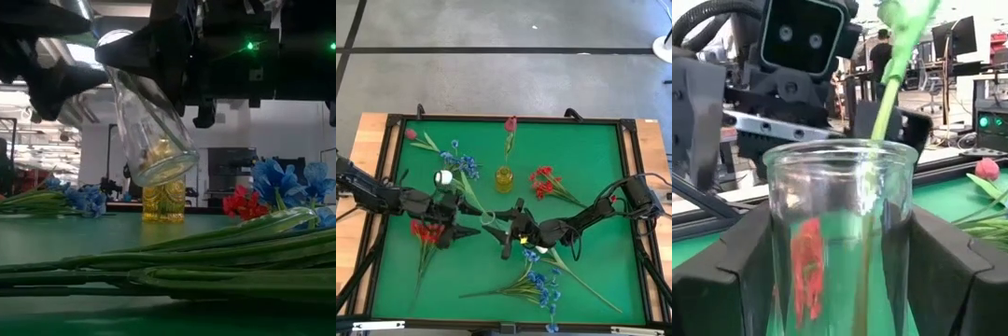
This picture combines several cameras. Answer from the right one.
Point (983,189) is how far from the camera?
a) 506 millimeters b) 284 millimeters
a)

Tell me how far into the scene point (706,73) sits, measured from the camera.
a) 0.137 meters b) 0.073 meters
a)

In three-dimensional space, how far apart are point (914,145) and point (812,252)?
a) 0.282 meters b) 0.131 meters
b)

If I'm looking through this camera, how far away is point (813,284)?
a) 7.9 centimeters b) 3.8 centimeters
a)

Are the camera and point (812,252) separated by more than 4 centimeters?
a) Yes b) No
a)

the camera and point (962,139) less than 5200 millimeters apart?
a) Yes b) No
a)

